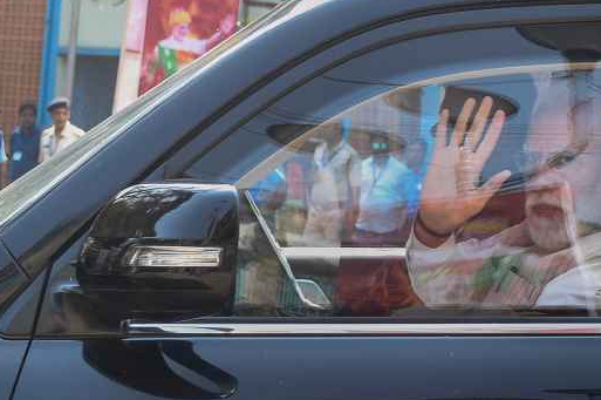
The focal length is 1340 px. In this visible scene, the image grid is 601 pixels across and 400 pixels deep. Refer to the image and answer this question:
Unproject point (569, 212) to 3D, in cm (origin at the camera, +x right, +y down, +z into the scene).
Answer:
(41, 2, 207)

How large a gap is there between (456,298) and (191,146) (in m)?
0.46

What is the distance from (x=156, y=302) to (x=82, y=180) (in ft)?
0.76

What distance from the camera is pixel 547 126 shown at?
207 cm

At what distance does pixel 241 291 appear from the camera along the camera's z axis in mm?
1985

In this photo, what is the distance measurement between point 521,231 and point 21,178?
1.02m

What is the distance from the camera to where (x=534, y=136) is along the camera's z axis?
2075 millimetres

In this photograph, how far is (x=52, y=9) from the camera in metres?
25.2

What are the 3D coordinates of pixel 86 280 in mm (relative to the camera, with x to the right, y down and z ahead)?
(-306, 115, 1913)

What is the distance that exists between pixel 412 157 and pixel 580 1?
34cm

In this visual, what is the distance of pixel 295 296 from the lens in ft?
6.56

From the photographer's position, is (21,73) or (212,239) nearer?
(212,239)

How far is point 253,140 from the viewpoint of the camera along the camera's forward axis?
2.03 metres

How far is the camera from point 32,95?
25.5 m

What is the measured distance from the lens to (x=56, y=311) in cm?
193

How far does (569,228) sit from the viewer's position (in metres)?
2.06

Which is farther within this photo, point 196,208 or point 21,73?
point 21,73

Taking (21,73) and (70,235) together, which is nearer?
(70,235)

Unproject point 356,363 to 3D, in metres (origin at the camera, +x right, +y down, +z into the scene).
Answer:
(0.08, 0.23, 1.89)

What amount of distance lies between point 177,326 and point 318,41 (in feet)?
1.57
